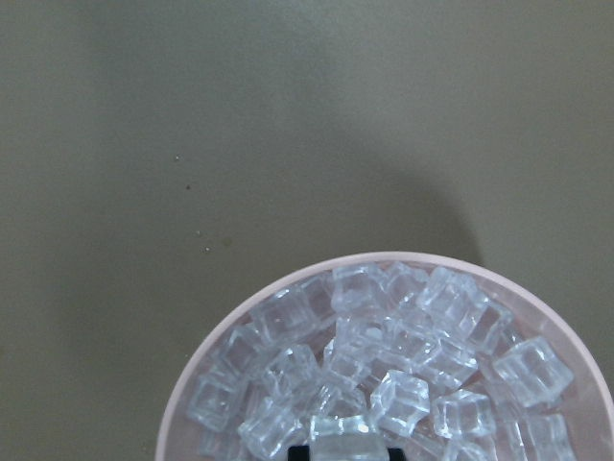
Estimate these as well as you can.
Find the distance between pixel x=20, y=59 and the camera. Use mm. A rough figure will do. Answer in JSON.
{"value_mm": 258}
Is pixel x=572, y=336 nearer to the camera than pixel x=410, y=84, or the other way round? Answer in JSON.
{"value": "pixel x=572, y=336"}
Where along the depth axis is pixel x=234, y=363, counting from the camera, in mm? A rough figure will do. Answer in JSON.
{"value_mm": 221}
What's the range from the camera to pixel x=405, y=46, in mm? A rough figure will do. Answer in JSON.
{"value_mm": 260}
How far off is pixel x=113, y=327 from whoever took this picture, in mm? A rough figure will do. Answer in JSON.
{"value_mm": 279}
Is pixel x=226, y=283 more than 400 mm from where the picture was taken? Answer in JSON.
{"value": false}
